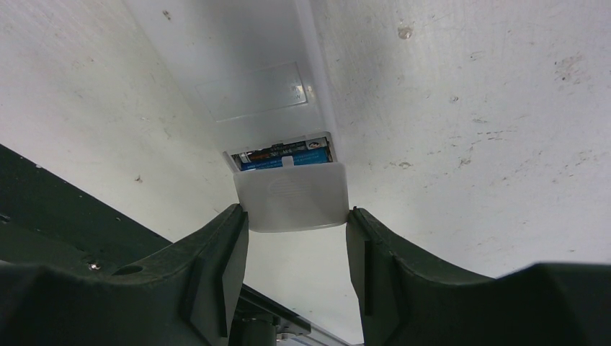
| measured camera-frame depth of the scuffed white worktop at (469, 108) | 14.6 cm |
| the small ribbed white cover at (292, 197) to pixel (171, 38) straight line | 7.6 cm |
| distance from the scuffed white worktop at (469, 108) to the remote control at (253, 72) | 10.4 cm |
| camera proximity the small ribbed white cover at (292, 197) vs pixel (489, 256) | The small ribbed white cover at (292, 197) |
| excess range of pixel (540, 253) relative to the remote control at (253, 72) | 16.7 cm |
